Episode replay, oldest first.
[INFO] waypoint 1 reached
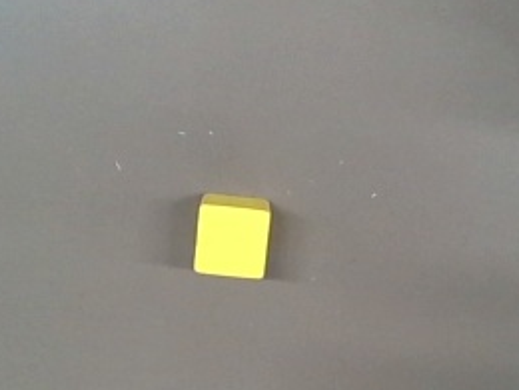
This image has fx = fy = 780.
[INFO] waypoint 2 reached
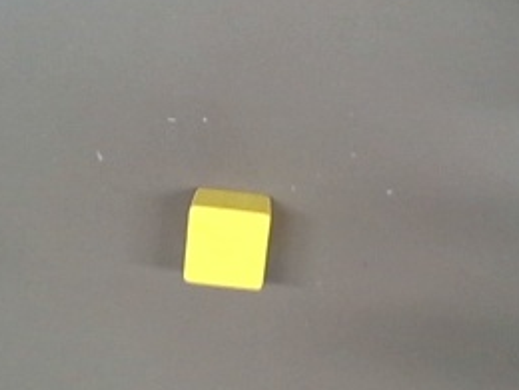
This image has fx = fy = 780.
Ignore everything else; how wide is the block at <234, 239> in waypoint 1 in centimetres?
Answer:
5.3
